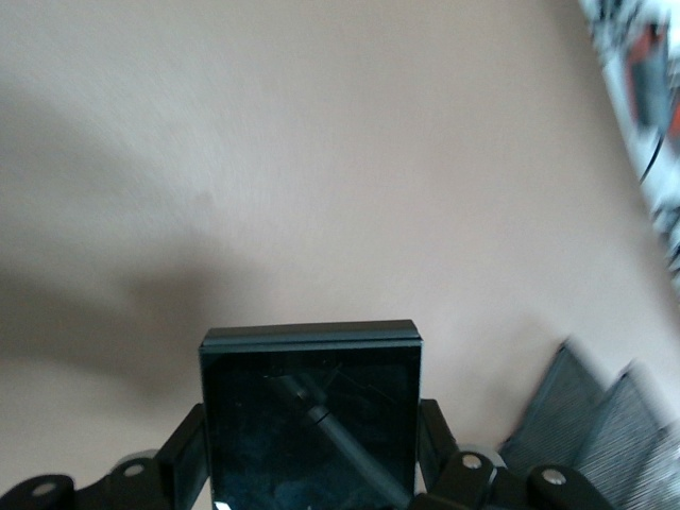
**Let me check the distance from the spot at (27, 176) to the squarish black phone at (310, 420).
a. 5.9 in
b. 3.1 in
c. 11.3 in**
a. 5.9 in

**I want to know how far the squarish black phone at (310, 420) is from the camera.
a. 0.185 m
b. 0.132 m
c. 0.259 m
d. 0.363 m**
b. 0.132 m

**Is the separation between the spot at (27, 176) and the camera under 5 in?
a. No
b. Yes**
a. No

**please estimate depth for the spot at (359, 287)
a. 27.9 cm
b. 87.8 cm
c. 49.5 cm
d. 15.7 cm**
a. 27.9 cm

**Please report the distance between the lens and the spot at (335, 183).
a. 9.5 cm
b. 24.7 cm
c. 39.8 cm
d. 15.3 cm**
b. 24.7 cm

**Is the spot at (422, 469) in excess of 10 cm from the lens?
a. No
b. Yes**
b. Yes

